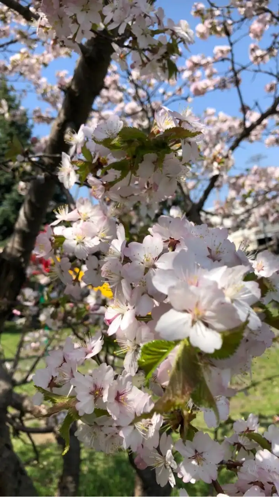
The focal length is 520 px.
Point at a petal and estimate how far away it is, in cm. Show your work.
Pixel: (174, 325)
Edges: (155, 328), (189, 322)
Size in the image = √((189 - 155)² + (328 - 322)²) = 35 px
Actual size ≈ 1.8 cm
Distance = focal length × actual size / size in the image = 520 × 1.8 / 35 = 26.7 cm
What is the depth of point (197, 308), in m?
0.262
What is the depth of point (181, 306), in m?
0.263
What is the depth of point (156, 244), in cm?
34.2
